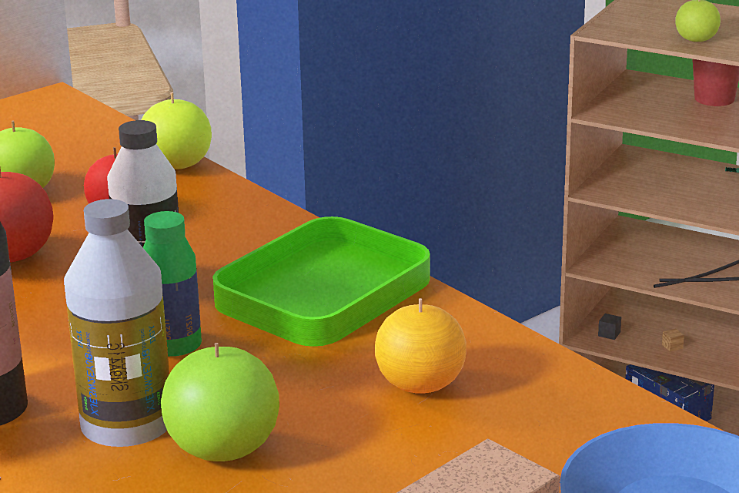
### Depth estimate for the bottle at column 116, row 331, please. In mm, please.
1140

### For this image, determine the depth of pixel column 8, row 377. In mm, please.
1199

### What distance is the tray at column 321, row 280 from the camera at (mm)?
1392

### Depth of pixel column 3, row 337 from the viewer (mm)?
1184

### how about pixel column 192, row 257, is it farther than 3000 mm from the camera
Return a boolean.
False

